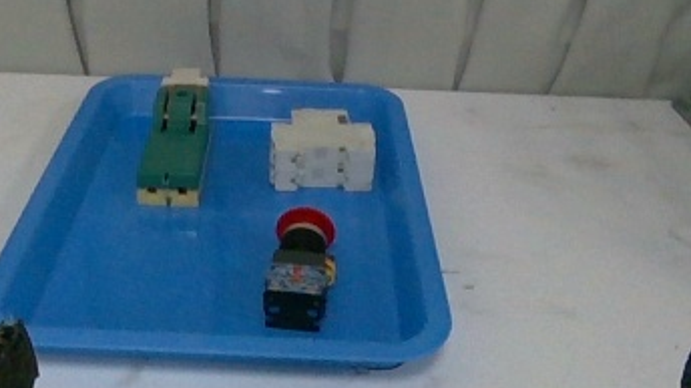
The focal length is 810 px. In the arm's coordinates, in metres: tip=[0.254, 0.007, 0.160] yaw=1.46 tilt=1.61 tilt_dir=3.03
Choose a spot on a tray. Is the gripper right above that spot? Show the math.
Tray: pixel (93, 276)
Where the gripper would land: below the image
Error right in the image ≈ -0.115 m
Error up in the image ≈ 0.339 m
Image right, in the arm's axes = (cos(yaw), sin(yaw)) = (cos(1.46), sin(1.46)) = (0.111, 0.994)
Image up, in the arm's axes = (-sin(yaw), cos(yaw)) = (-0.994, 0.111)
Move = error right * image right + error up * image up = -0.115 * (0.111, 0.994) + 0.339 * (-0.994, 0.111) = (-0.350, -0.077) m
New position = tip + move = (0.254, 0.007) + (-0.350, -0.077) = (-0.096, -0.070) m
Length of the move = sqrt((-0.350)^2 + (-0.077)^2) = 0.358 m
Lined up (within 0.02 m)? 0.358 >= 0.02, so no
